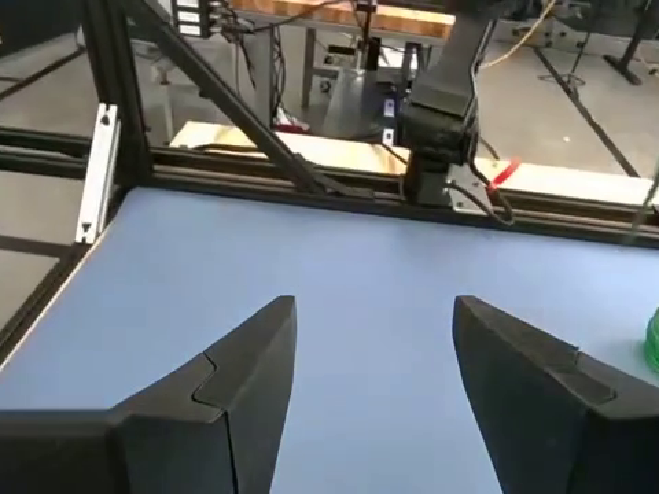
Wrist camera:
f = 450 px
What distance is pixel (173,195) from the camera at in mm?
557
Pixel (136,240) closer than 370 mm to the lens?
no
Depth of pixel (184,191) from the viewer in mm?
565
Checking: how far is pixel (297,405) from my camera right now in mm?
355
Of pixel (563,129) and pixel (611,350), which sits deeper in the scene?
pixel (563,129)
